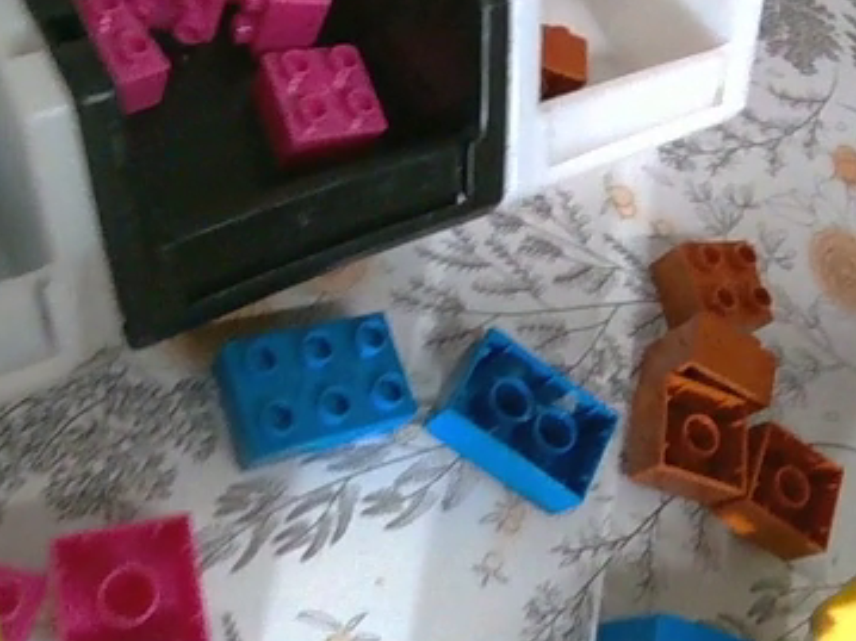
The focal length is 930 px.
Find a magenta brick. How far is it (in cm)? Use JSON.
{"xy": [127, 594], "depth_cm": 21.0}
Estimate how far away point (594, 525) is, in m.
0.287
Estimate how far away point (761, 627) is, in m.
0.294
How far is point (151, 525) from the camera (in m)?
0.216
